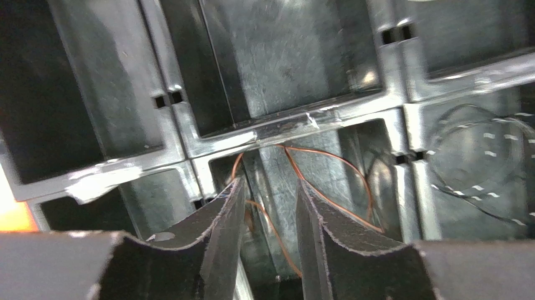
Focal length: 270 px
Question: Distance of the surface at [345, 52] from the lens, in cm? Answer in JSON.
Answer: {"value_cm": 20.7}

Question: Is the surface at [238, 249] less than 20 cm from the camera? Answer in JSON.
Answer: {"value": true}

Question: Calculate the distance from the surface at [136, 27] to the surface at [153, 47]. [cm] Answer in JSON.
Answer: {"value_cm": 1.4}

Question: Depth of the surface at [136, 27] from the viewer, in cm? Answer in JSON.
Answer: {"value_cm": 14.3}

